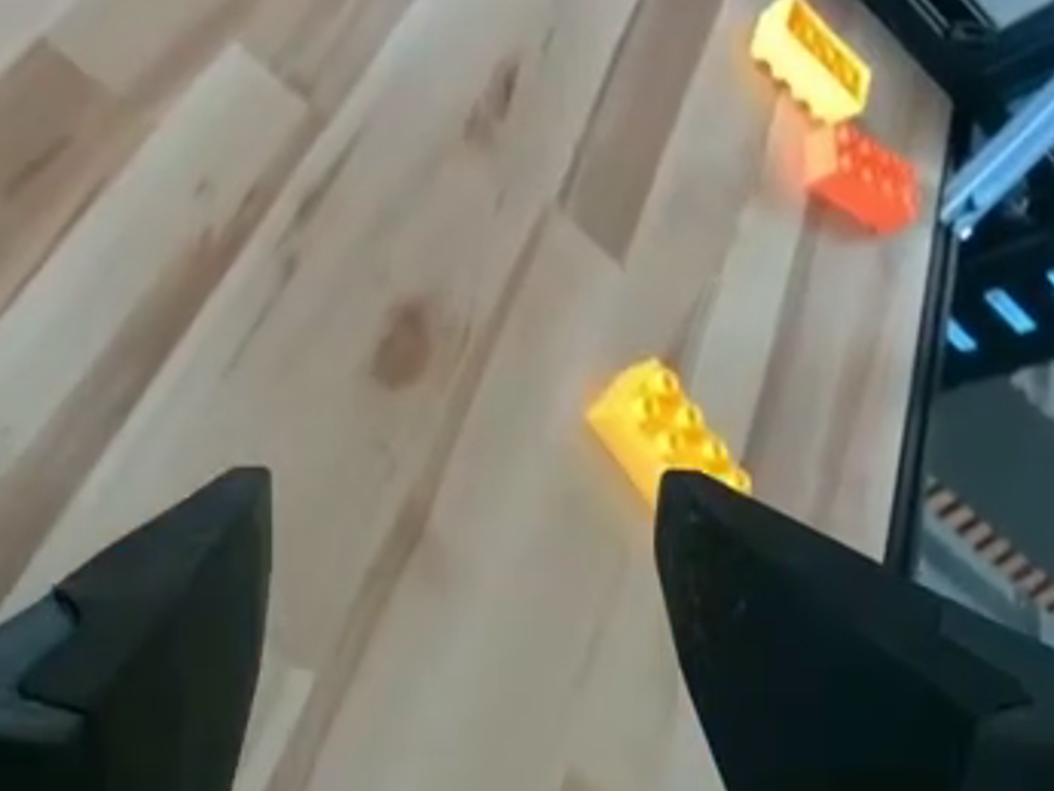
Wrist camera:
Q1. Hit the red block at pixel (856, 172) from its left side, as seen in the image: would it move toward the picture's middle?
A1. No.

Q2. If tape were laid horizontally from the left edge of the picture, which would it reach only using more tape, the red block at pixel (856, 172) or the yellow block at pixel (646, 419)?
A2. The red block.

